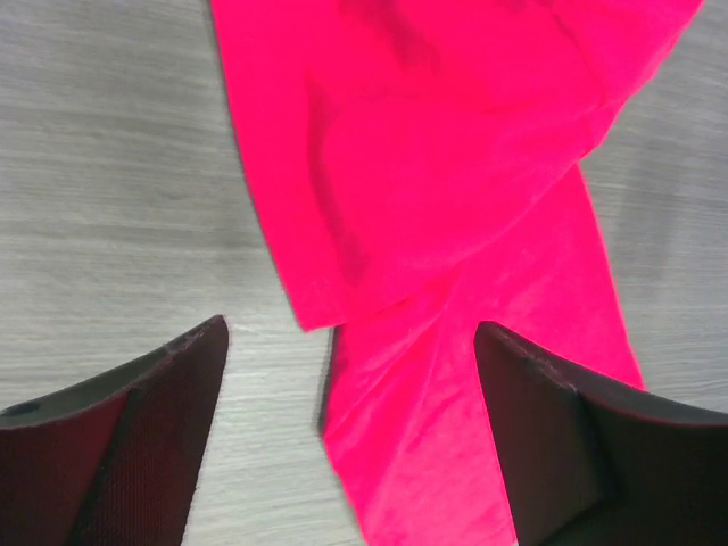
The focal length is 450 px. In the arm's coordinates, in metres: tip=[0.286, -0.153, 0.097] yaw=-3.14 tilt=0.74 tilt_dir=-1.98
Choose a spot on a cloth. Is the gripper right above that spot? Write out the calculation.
Cloth: at (415, 133)
Where the gripper would land: (298, 279)
Offset right in the image ~ 0.054 m
Offset up in the image ~ 0.071 m
Image right, in the arm's axes = (cos(yaw), sin(yaw)) = (cos(-3.14), sin(-3.14)) = (-1.000, -0.002)
Image up, in the arm's axes = (-sin(yaw), cos(yaw)) = (0.002, -1.000)
Move = offset right * image right + offset up * image up = 0.054 * (-1.000, -0.002) + 0.071 * (0.002, -1.000) = (-0.054, -0.071) m
Target = tip + move = (0.286, -0.153) + (-0.054, -0.071) = (0.232, -0.224) m
Distance to move = sqrt((-0.054)**2 + (-0.071)**2) = 0.089 m
Lined up (within 0.02 m)? 0.089 >= 0.02, so no
